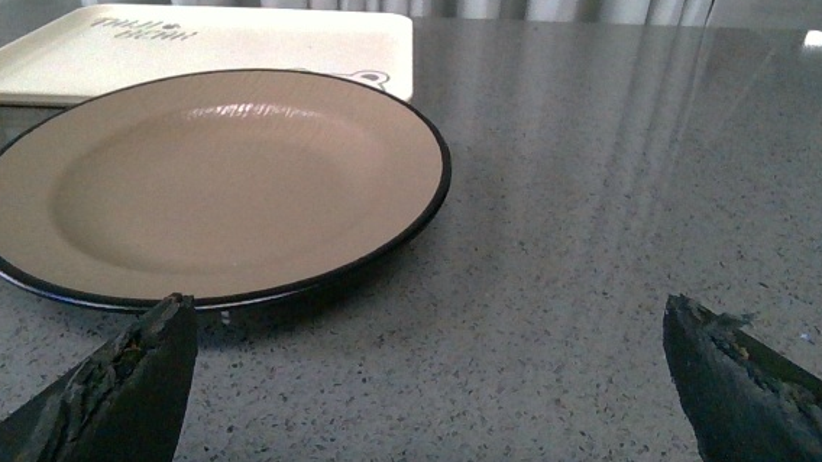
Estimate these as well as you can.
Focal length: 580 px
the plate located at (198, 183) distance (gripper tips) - 24 centimetres
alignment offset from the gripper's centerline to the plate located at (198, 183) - left: 10 centimetres and down: 9 centimetres
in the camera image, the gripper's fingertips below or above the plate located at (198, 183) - below
